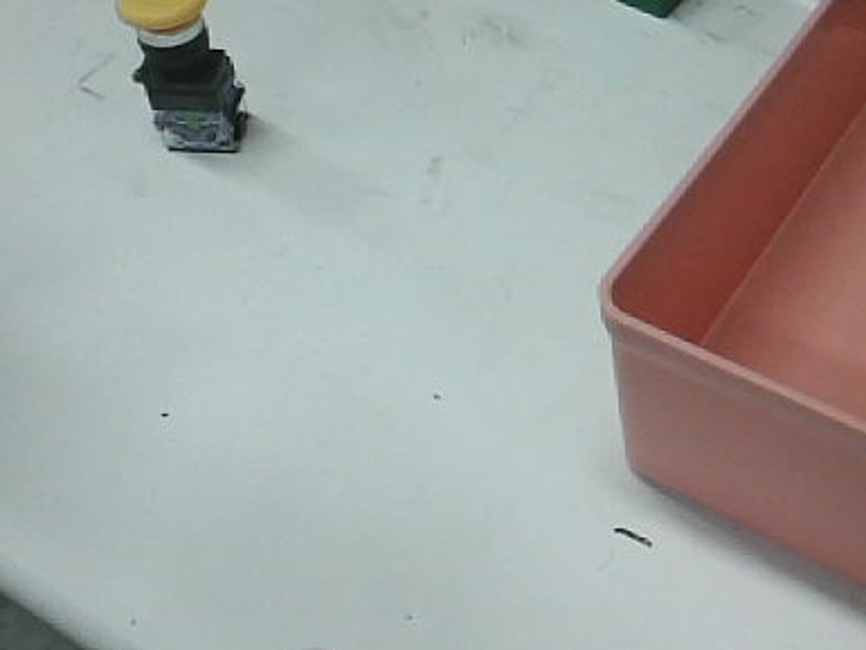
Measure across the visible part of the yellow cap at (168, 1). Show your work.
True size ≈ 3.7 cm
Edges: (118, 1), (205, 1)
Size in the image = 205 − 118 = 87 px
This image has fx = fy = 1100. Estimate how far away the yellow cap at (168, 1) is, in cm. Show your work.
Depth = focal length × true size / size in the image = 1100 × 3.7 / 87 = 46.8 cm
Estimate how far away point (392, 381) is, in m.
0.455
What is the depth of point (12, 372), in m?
0.453
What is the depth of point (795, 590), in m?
0.404
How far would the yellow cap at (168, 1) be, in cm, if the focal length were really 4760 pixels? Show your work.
Depth = focal length × true size / size in the image = 4760 × 3.7 / 87 = 202.4 cm
